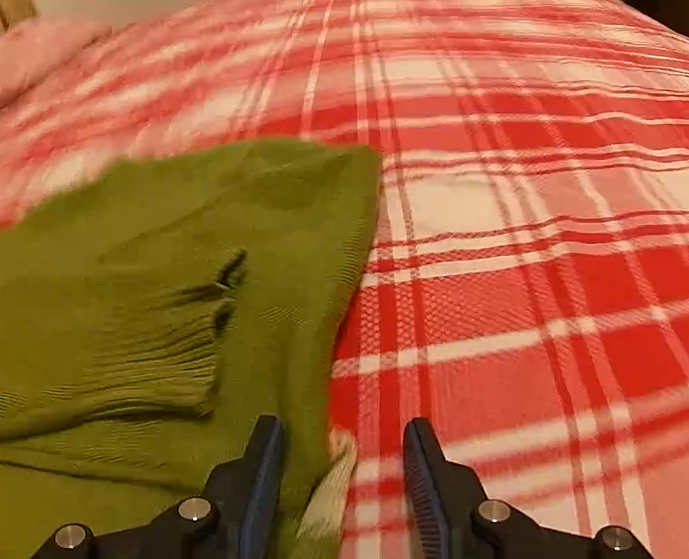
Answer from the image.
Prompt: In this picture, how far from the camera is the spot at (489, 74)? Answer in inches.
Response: 11.9 inches

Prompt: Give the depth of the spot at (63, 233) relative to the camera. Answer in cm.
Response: 24.2 centimetres

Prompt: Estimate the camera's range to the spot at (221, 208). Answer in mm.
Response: 206 millimetres

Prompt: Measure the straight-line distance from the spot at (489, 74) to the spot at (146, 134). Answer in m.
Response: 0.299 metres

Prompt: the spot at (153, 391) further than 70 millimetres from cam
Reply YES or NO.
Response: YES

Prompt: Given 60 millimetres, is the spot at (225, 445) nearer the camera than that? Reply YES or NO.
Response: NO

